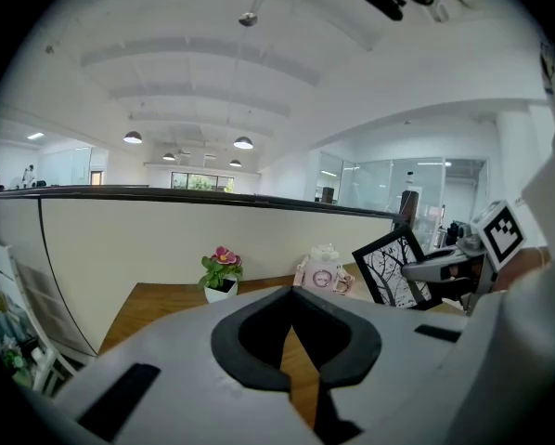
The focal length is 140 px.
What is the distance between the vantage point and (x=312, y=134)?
2.490m

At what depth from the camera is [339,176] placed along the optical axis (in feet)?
11.857

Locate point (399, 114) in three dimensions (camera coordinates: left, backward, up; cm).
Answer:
(-132.8, -96.0, 119.2)

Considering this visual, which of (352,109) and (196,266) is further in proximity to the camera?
(352,109)

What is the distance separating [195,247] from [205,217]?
0.094 m

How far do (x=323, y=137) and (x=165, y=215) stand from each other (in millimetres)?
2696

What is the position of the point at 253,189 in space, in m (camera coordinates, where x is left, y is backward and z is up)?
(0.912, -5.225, 1.239)

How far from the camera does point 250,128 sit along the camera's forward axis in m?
3.789

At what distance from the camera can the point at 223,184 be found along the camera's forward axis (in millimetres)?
4949

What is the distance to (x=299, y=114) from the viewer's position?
109.27 inches

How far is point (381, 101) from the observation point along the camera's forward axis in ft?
3.537

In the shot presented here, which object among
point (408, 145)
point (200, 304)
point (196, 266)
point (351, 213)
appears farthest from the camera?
point (408, 145)

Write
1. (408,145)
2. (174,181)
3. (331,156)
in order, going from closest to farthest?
(408,145) < (331,156) < (174,181)

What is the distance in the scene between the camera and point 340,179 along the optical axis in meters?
3.640

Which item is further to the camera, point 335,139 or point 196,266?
point 335,139

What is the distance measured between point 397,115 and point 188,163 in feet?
19.262

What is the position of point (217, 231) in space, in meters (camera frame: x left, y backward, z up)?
(0.175, -0.395, -0.028)

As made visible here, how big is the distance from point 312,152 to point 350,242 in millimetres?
3000

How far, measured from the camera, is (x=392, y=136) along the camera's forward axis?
2.386 m

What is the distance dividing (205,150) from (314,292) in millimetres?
5901

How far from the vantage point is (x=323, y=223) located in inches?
20.97

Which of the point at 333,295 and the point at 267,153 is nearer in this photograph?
the point at 333,295

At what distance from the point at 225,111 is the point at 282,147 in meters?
1.875
